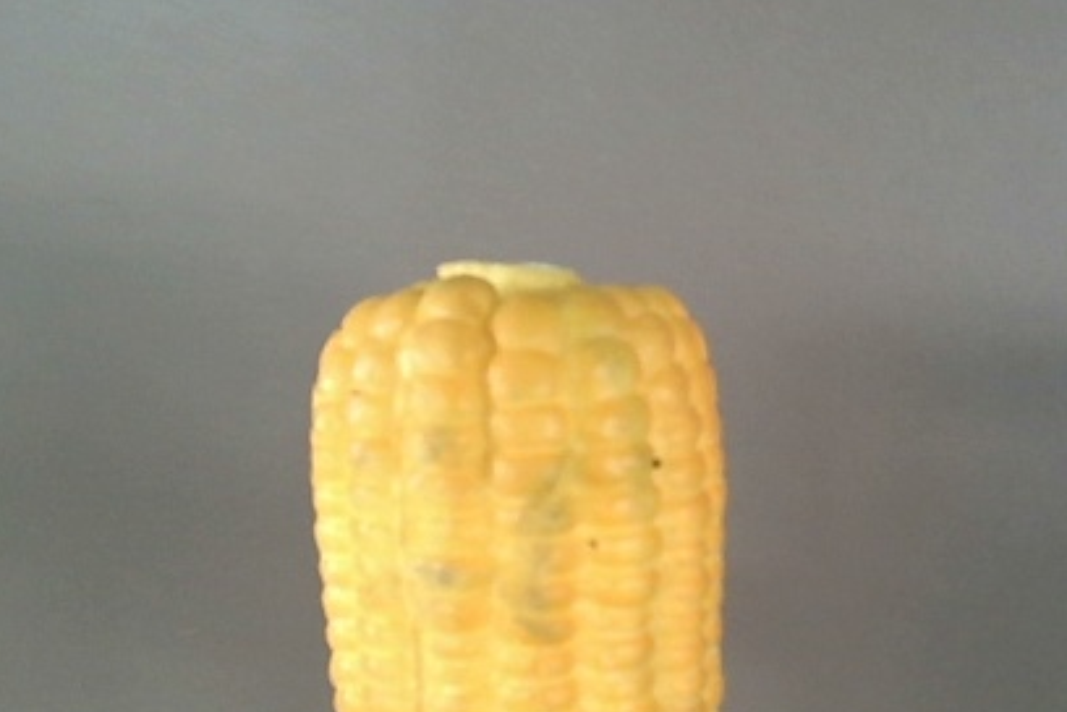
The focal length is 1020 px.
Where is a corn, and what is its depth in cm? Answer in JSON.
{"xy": [516, 433], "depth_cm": 10.1}
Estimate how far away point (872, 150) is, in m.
0.290
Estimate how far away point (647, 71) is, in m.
0.288
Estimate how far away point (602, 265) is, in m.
0.305
